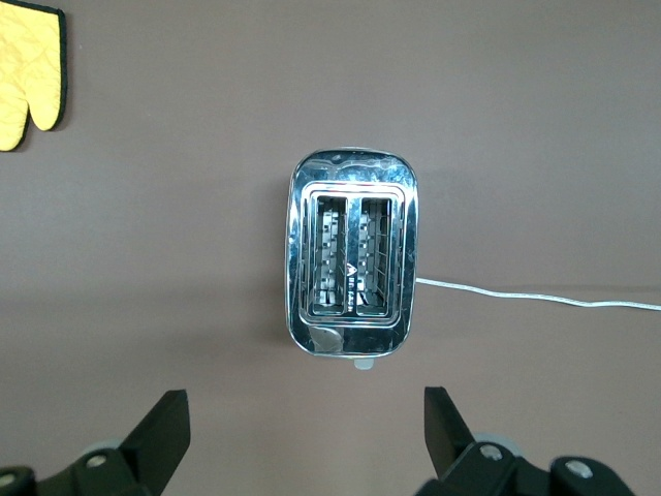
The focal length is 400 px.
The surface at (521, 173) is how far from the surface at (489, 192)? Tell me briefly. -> Measured in 3D, the distance from the surface at (489, 192) to the surface at (521, 173) is 6.1 centimetres.
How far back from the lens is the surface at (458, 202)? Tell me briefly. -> The range from the camera to the surface at (458, 202) is 64.8 centimetres.
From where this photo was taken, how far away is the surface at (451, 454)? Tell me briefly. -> Along the camera's viewing axis, the surface at (451, 454) is 11.7 centimetres out.
